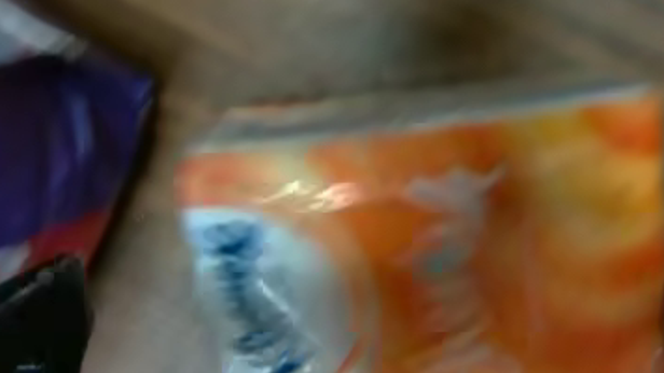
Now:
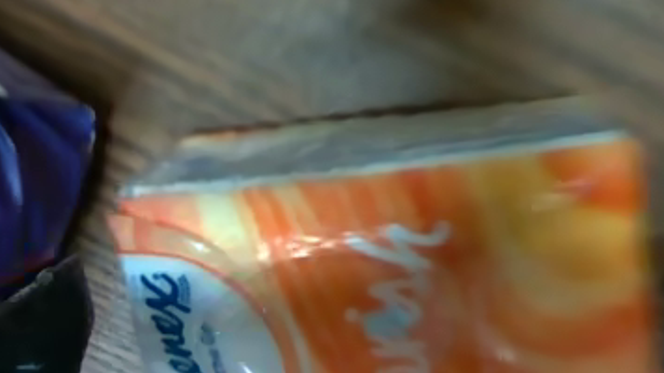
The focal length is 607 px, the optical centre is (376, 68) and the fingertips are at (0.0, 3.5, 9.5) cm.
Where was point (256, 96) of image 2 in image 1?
[294, 72]
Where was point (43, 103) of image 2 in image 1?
[108, 69]
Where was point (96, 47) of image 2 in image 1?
[146, 29]
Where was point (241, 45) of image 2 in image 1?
[280, 24]
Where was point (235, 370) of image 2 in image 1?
[296, 312]
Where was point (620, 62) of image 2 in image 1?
[631, 36]
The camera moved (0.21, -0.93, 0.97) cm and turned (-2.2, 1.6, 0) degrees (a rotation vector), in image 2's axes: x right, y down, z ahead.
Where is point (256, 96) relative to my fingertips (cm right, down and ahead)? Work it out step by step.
Same point in image 1: (294, 72)
Lens distortion: small
With the camera's turn undone = (294, 72) rotated by (2.2, -1.6, 0) degrees = (277, 49)
Parallax in y = 49 - 96 = -47 px
Pixels from centre = 49 - 68 = -19 px
Depth = (focal length · move down - pixels from centre · move ahead) / parallax = (607 · (-0.93) - (-19) · 0.97) / (-47) = (-564.51 - (-18.43)) / (-47) = -546.08 / (-47) = 11.6 cm
Right of the camera = (x - centre x) · depth / focal length = (256 - 376) · 11.6 / 607 = -2.3 cm
Down from the camera = (y - centre y) · depth / focal length = (96 - 68) · 11.6 / 607 = 0.5 cm
From the fingertips = (right, down, depth) - fingertips = (-2.3, 0.5, 11.6) - (0.0, 3.5, 9.5) = (-2.3, -3.0, 2.1) cm
Would the fingertips close on that exact spot? no
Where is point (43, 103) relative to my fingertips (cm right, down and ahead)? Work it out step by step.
Same point in image 1: (108, 69)
Lens distortion: small
With the camera's turn undone = (108, 69) rotated by (2.2, -1.6, 0) degrees = (87, 46)
Parallax in y = 46 - 103 = -57 px
Pixels from centre = 46 - 68 = -22 px
Depth = (focal length · move down - pixels from centre · move ahead) / parallax = (607 · (-0.93) - (-22) · 0.97) / (-57) = (-564.51 - (-21.34)) / (-57) = -543.17 / (-57) = 9.5 cm
Right of the camera = (x - centre x) · depth / focal length = (43 - 376) · 9.5 / 607 = -5.2 cm
Down from the camera = (y - centre y) · depth / focal length = (103 - 68) · 9.5 / 607 = 0.5 cm
From the fingertips = (right, down, depth) - fingertips = (-5.2, 0.5, 9.5) - (0.0, 3.5, 9.5) = (-5.2, -3.0, 0.0) cm
Would the fingertips close on that exact spot? no
